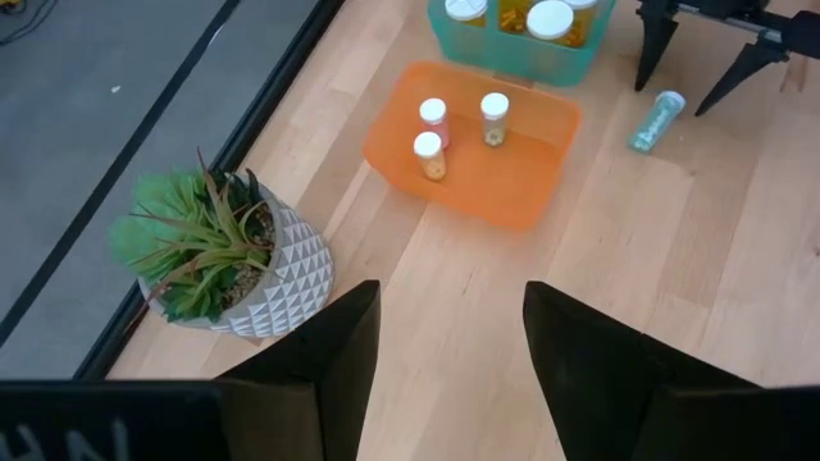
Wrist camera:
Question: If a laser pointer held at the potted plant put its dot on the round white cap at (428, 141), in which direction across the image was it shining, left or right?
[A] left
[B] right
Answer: [B] right

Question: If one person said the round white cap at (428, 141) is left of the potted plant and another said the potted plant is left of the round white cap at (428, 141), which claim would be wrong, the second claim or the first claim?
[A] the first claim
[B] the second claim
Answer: [A] the first claim

